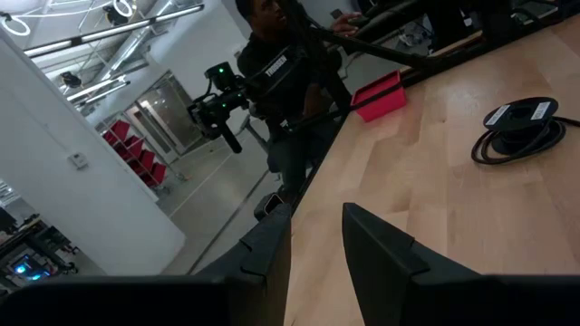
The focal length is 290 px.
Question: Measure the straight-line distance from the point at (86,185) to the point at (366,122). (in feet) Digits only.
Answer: 8

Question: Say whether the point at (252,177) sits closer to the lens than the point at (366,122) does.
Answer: no

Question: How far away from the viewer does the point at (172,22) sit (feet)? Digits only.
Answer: 14

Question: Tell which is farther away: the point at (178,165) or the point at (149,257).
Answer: point at (178,165)

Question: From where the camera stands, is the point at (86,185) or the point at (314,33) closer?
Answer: point at (314,33)

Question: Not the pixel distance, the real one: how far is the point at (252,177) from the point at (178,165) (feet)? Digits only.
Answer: 6

